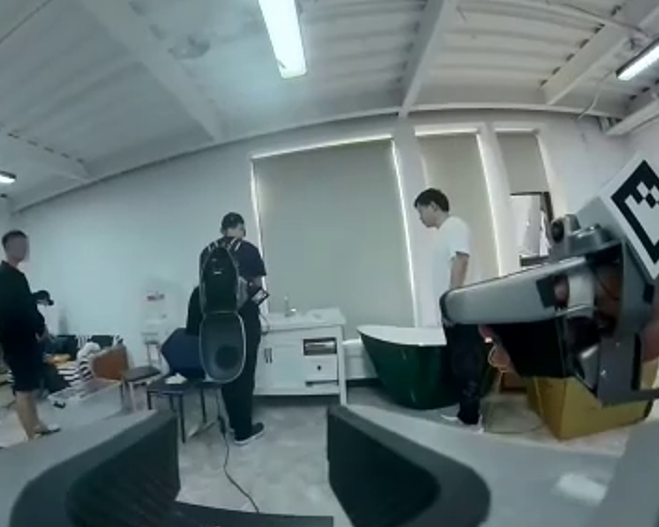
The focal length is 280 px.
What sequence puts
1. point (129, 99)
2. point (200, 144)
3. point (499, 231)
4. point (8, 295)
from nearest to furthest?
point (8, 295) → point (129, 99) → point (200, 144) → point (499, 231)

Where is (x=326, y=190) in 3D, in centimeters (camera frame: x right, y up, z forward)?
(-1.4, 74.2, 287.5)

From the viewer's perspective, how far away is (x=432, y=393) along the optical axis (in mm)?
2155

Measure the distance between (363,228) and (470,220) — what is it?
1142mm

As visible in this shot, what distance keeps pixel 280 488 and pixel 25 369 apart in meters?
1.914

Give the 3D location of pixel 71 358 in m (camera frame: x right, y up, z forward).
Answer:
(-2.948, -1.148, 2.290)

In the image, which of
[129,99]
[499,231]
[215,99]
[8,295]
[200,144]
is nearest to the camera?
[8,295]

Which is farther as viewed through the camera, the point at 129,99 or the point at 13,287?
the point at 129,99

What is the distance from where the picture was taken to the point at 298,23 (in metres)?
1.251

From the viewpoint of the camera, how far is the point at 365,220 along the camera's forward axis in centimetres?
288.9

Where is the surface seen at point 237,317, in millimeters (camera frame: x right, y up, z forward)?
(-560, -339, 1650)

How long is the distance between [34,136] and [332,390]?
374.4 cm

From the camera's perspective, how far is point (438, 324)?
275.1 centimetres

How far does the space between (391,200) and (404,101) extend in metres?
0.951

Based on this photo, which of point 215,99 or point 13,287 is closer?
point 13,287

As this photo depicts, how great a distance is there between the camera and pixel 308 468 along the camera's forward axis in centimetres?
150.4

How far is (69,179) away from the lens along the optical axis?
2512 mm

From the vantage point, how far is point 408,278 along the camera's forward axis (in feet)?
9.536

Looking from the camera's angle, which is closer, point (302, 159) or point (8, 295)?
point (8, 295)

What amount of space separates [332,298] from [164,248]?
74.25 inches

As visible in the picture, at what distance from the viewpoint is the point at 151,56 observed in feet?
4.228

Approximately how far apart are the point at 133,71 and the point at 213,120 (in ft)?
2.920

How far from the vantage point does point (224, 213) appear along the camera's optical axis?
8.996 feet
